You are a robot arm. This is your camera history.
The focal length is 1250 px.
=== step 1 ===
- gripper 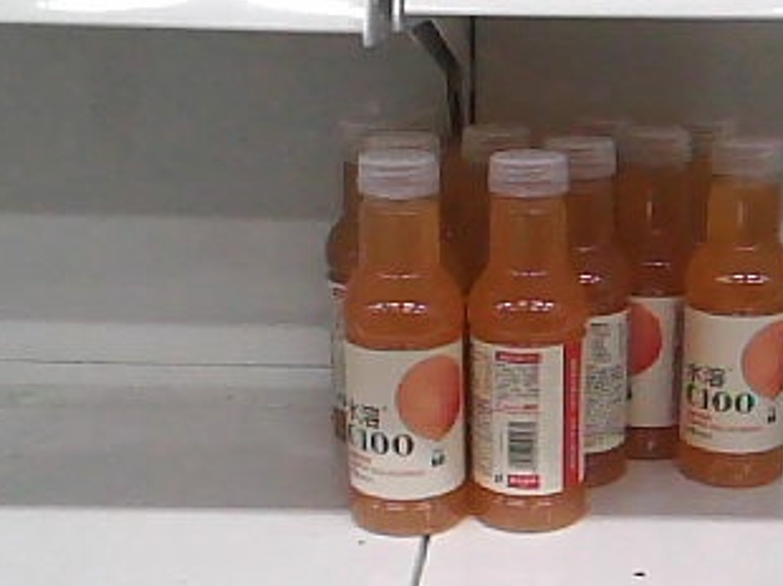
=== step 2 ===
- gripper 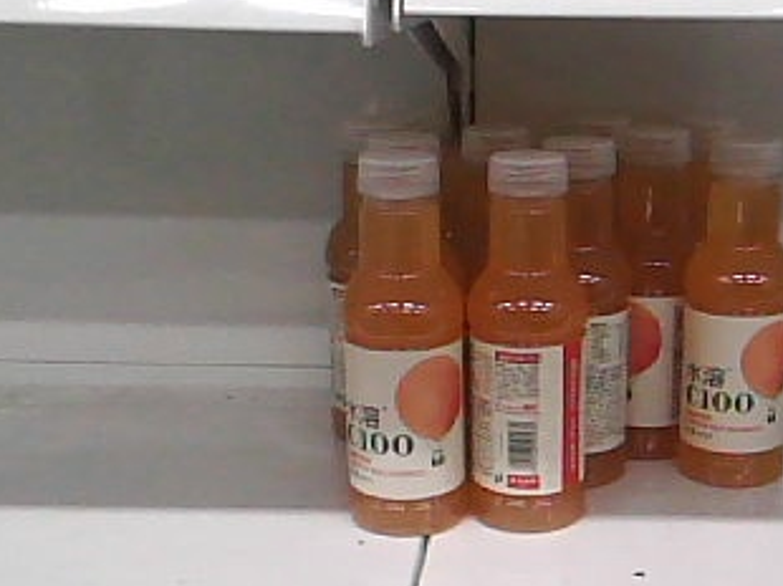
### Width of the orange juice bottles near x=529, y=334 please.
5.8 cm

